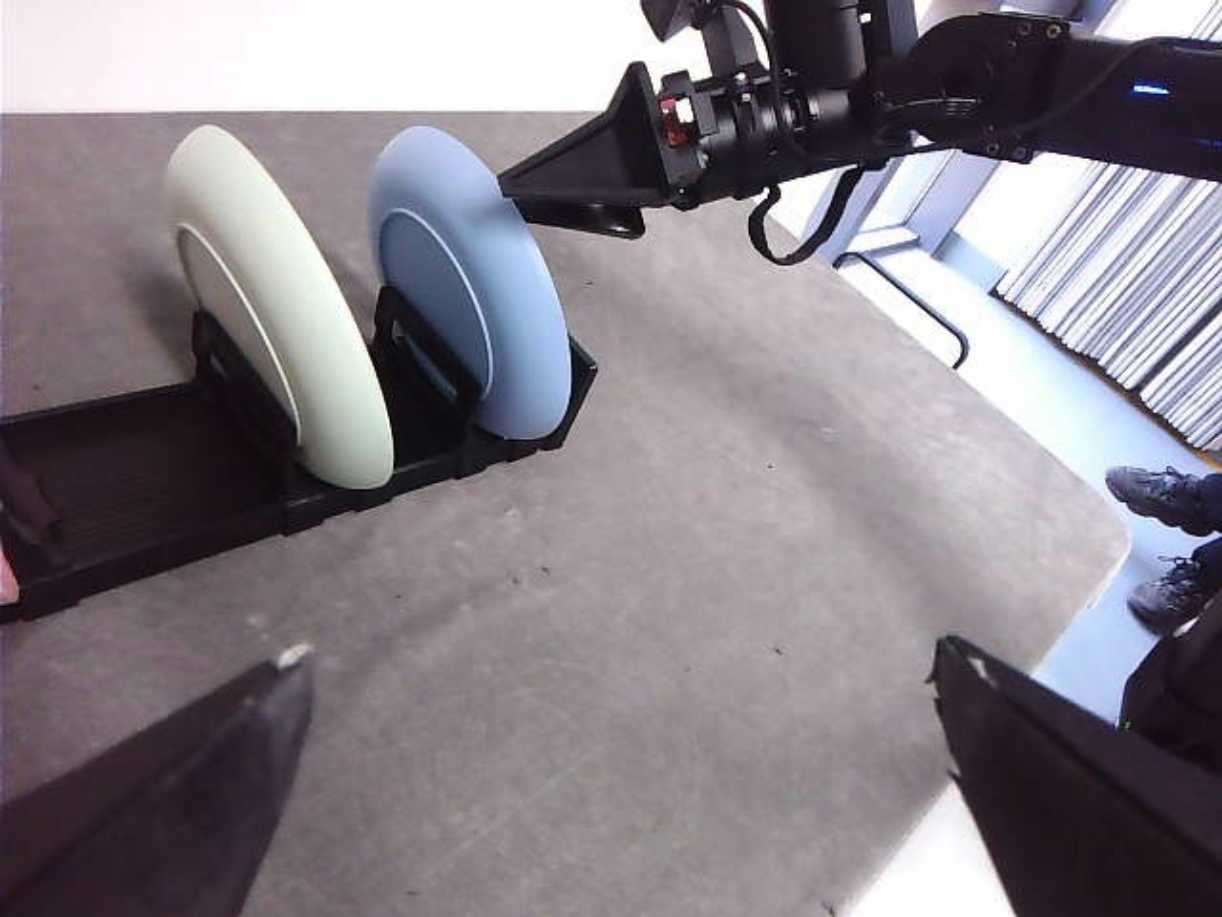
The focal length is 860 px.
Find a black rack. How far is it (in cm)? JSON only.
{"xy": [125, 488], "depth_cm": 46.8}
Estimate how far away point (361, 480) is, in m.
0.46
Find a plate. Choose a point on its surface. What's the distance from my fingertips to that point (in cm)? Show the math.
Where the fingertips would meet: pixel (632, 667), depth: about 12.3 cm
Plate: pixel (256, 268), depth: about 37.5 cm
Forward = object depth - fingertip depth = 37.5 - 12.3 = 25.2 cm
Right of the fingertips: about -16.0 cm
Down from the fingertips: about -11.2 cm
Distance = sqrt(forward^2 + right^2 + down^2) = sqrt(25.2^2 + (-16.0)^2 + (-11.2)^2) = 31.9 cm
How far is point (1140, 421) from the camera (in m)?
3.29
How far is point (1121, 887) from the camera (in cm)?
8.3
